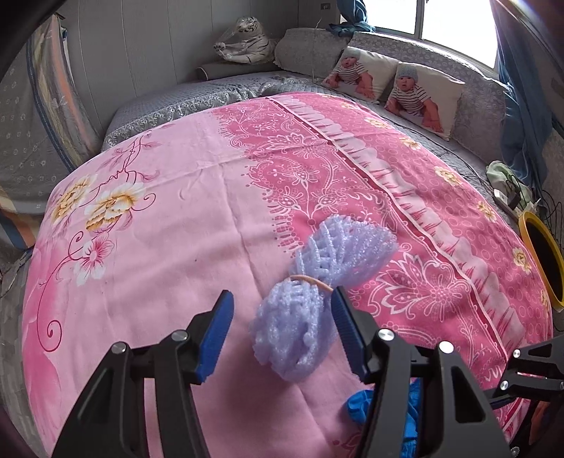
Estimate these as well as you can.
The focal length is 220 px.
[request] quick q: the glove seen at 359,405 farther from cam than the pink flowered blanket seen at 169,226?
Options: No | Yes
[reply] No
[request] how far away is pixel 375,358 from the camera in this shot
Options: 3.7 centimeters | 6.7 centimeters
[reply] 6.7 centimeters
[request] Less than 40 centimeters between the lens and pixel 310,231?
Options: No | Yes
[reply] Yes
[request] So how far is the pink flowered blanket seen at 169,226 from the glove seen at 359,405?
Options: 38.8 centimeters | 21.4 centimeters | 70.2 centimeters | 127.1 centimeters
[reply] 21.4 centimeters
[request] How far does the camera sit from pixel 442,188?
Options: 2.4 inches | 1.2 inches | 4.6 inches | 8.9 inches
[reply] 8.9 inches
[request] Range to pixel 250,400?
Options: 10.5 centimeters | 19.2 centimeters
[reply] 10.5 centimeters
